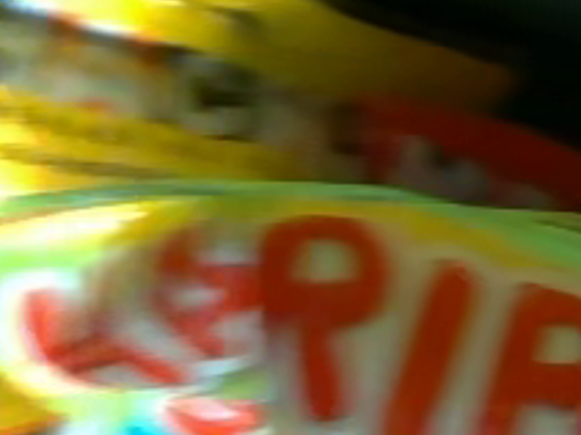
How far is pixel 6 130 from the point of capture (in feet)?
0.479

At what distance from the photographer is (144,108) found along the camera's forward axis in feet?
0.498

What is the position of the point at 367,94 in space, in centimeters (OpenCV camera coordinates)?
(1.4, -2.2, 16.0)

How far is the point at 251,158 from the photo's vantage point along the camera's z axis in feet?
0.508

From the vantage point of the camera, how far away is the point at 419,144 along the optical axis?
0.501 ft

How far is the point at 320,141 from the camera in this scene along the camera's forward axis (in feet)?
0.518

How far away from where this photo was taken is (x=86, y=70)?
151 mm

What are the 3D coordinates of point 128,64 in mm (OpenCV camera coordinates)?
(-27, -26, 153)

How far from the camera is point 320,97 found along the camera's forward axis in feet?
0.526

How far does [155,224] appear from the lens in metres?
0.119

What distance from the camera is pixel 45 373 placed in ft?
0.428

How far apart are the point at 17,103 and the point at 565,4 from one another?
8.6cm

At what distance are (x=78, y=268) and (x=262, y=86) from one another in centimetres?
5.2

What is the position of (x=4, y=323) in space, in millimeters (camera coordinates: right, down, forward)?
(-39, 15, 130)
